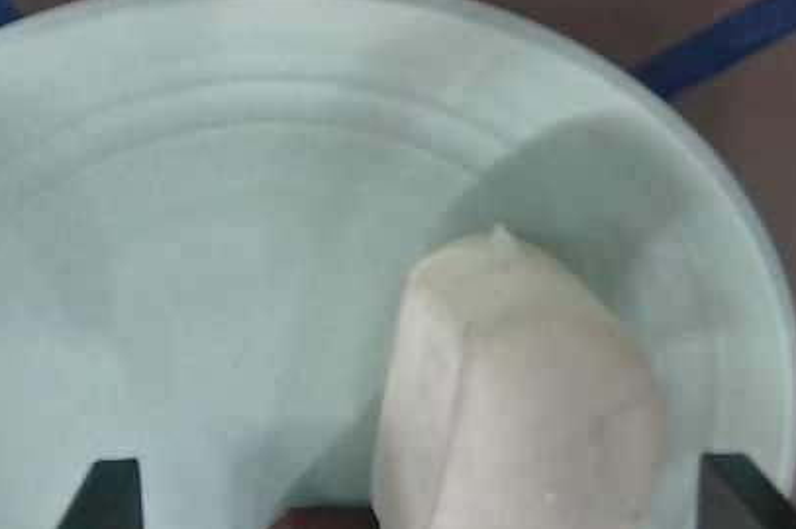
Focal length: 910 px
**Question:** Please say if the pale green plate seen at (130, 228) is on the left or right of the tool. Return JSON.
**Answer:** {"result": "left"}

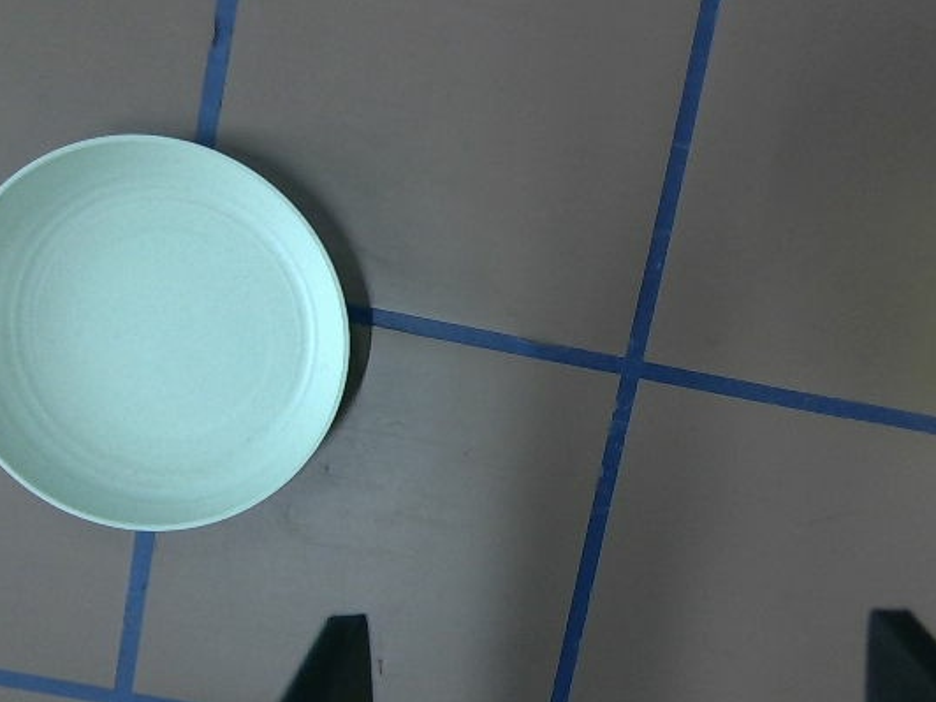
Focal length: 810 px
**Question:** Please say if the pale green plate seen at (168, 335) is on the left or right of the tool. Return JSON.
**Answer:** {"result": "left"}

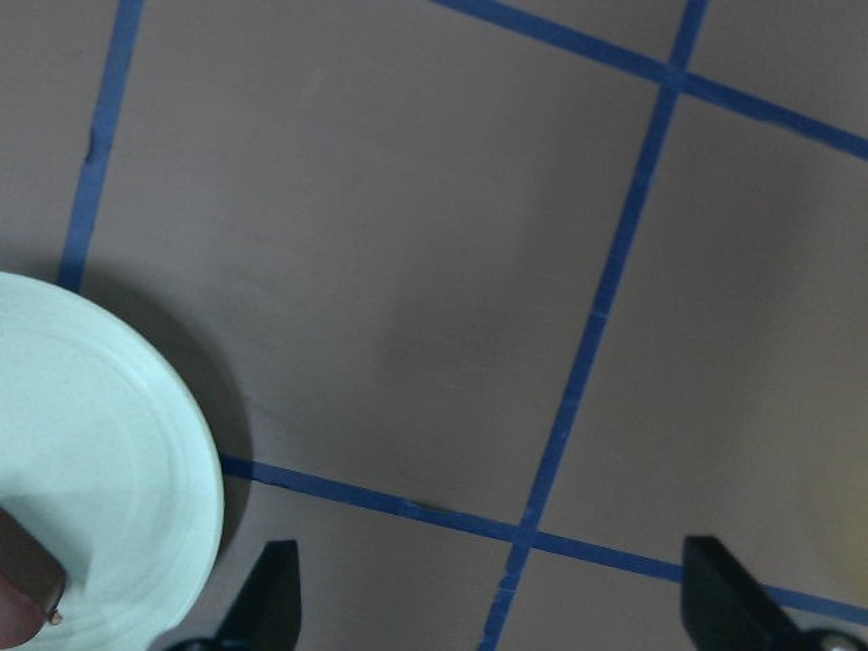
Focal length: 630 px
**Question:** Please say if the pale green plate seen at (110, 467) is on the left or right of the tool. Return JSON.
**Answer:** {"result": "left"}

